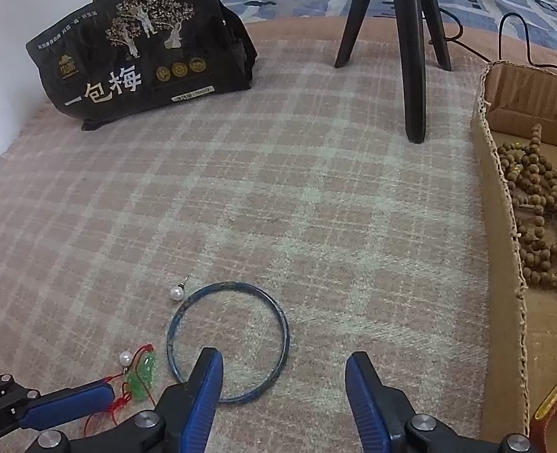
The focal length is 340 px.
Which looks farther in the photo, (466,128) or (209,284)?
(466,128)

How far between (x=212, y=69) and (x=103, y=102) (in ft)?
0.453

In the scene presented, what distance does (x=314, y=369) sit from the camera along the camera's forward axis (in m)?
0.156

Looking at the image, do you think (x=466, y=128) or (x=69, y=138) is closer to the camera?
(x=466, y=128)

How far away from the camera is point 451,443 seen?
5.9 centimetres

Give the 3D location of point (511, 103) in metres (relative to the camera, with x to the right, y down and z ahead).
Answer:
(0.175, -0.100, 0.198)

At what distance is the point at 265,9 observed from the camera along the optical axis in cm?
50.1

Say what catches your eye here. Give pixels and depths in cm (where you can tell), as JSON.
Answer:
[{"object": "tripod", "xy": [403, 16], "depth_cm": 19.8}, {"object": "bangle", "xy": [229, 343]}, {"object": "pendant", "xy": [144, 375], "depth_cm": 17.1}, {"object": "black bag", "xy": [141, 48], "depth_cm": 28.4}, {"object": "cardboard box", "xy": [503, 228], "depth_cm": 12.2}]

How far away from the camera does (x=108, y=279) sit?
21.8cm

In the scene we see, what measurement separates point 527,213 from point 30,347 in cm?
36.8

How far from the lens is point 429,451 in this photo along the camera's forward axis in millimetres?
58

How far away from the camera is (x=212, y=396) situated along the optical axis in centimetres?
9.6

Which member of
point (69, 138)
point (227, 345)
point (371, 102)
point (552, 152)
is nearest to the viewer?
point (227, 345)

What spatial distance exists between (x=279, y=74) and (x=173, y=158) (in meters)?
0.142

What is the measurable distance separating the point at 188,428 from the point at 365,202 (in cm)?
17.2

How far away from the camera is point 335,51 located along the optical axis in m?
0.337

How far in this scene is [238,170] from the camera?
24.8 cm

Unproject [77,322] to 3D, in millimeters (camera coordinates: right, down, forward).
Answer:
(-146, 65, 203)
